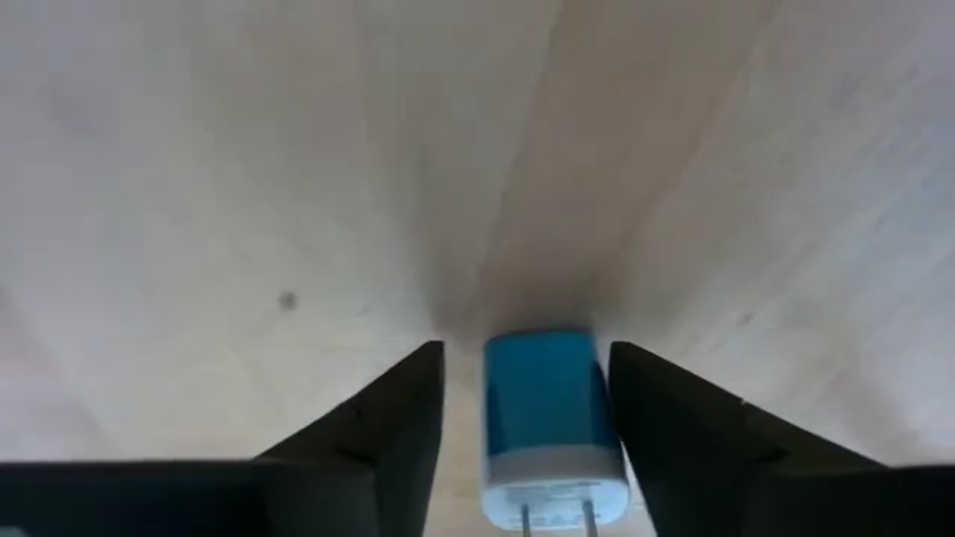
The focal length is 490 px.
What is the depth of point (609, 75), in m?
0.064
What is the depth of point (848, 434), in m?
0.159
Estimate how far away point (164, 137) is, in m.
0.068
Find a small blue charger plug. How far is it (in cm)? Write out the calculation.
Location: (545, 410)
Edges: (485, 433), (617, 433)
Size in pixels = 617 - 485 = 132 px
Physical size ≈ 2.5 cm
Distance = focal length * physical size / size in pixels = 490 * 2.5 / 132 = 9.3 cm
